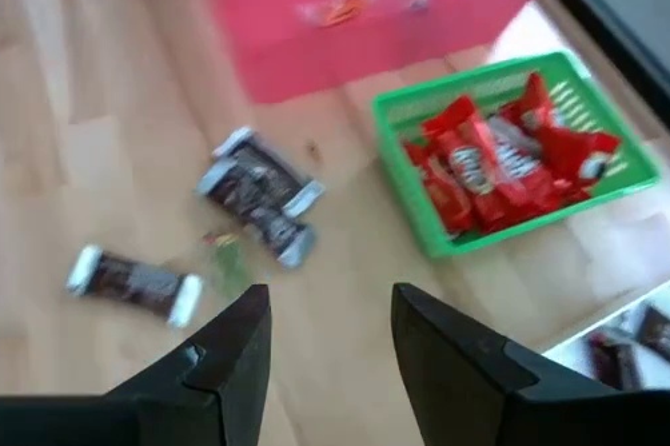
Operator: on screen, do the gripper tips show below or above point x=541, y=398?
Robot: Above
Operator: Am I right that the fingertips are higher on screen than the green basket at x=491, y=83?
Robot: No
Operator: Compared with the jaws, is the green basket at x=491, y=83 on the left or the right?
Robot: Right
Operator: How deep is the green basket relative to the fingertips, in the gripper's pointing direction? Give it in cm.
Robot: Roughly 21.9 cm
